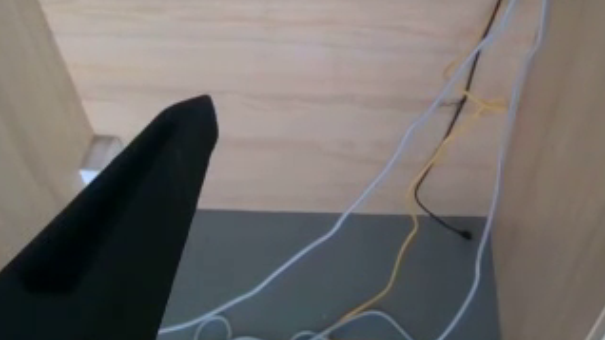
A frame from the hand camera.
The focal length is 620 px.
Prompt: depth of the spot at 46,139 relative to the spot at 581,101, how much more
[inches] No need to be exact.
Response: 13

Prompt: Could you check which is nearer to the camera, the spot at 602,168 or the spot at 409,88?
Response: spot at 602,168

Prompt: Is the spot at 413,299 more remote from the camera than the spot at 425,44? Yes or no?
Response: Yes.

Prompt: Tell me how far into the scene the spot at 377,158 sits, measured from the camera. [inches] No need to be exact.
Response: 44

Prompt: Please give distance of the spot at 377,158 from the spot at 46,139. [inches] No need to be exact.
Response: 20

